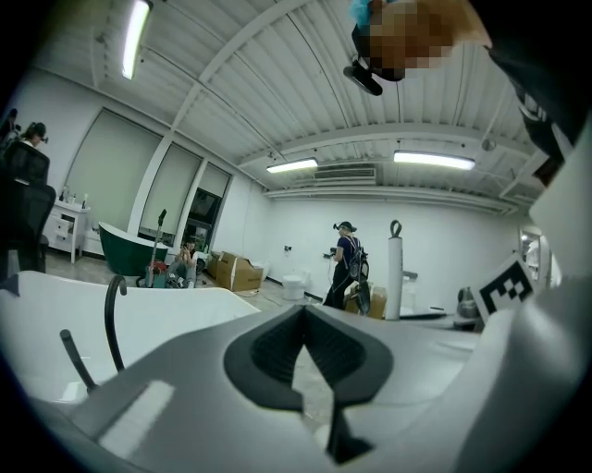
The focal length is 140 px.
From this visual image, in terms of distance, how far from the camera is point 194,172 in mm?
2470

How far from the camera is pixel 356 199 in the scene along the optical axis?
2859 millimetres

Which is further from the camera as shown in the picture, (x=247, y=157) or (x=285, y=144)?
(x=247, y=157)

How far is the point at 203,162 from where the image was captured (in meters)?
2.476

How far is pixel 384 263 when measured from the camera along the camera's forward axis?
2408mm

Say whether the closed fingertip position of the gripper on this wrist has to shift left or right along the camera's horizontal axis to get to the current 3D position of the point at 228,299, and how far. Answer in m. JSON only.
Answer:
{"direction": "left", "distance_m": 0.534}

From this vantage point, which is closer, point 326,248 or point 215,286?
point 215,286

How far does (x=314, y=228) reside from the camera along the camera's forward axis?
3309 millimetres

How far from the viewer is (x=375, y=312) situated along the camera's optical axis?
1657 mm

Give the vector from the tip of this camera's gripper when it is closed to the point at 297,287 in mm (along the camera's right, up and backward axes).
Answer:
(-21, -977, -2526)

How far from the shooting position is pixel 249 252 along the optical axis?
3673mm

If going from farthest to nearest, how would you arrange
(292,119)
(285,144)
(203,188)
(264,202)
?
(264,202)
(203,188)
(285,144)
(292,119)

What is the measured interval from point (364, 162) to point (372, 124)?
0.608m

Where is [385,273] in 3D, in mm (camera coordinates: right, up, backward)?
(1662, -735, -2357)

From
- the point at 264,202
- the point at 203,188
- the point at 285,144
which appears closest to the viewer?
the point at 285,144

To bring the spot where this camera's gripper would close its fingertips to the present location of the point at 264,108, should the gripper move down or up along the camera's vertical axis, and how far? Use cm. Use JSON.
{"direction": "up", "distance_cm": 184.3}

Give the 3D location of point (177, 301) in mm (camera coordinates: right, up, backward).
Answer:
(-755, -415, -660)

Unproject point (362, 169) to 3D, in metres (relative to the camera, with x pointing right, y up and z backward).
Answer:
(1.113, 1.151, -2.166)

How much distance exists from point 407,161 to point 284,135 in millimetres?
1901

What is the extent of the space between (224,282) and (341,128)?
3.166 metres

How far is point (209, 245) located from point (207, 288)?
8.119 ft

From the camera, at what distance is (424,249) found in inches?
81.34

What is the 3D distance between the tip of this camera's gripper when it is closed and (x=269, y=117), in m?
2.441

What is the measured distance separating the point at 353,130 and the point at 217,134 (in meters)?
2.410

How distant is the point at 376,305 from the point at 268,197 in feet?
12.403

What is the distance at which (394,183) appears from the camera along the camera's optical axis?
97.51 inches

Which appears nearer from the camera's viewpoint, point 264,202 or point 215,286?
point 215,286
